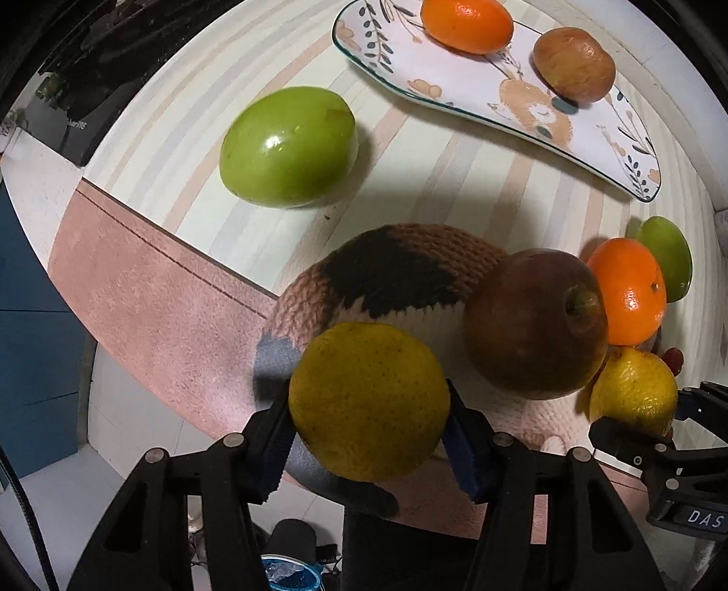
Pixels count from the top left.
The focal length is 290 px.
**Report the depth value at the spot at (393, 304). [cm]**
13 centimetres.

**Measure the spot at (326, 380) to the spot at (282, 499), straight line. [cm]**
108 centimetres.

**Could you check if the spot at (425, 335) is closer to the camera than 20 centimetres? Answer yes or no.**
Yes.

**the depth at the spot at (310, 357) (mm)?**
95 millimetres.

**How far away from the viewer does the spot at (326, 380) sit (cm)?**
9 centimetres.

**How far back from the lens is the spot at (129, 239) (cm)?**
13 centimetres.

